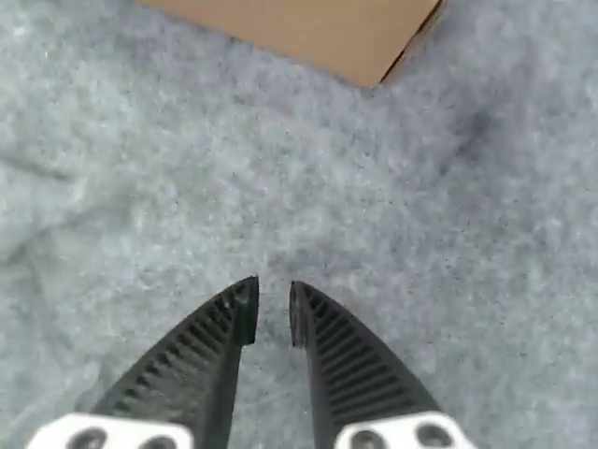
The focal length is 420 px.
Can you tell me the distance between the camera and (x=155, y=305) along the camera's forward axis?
5.35 inches

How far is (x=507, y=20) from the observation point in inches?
6.28

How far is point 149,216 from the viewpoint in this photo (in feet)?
0.452

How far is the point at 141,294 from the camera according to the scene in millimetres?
136

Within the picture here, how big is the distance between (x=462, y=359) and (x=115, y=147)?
0.451ft

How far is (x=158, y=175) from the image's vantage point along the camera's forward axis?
0.139m

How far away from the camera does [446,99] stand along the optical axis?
0.506ft

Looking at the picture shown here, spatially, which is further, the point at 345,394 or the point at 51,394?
the point at 51,394

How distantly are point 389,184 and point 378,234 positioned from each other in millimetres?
18

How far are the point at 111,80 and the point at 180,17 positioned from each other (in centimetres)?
3.2

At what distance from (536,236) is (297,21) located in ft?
0.367

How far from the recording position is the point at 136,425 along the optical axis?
0.073 m

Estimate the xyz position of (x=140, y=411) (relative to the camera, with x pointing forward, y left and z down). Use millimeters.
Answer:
(81, 32, 36)

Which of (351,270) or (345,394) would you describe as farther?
(351,270)

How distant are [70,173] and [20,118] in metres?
0.024

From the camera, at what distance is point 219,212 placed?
0.141 meters

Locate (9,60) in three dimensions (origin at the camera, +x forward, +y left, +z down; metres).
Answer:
(0.138, 0.098, -0.054)

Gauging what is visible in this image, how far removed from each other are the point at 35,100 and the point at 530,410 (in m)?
0.197

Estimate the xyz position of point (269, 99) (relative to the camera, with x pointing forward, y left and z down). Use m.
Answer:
(0.147, 0.013, -0.044)

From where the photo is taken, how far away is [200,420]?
7.9 cm

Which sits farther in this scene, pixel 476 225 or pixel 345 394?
pixel 476 225
